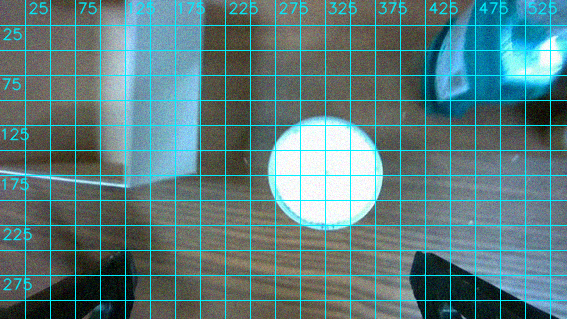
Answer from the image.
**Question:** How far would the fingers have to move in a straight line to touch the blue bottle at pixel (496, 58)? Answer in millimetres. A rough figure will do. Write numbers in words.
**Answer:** One hundred forty-one millimetres.

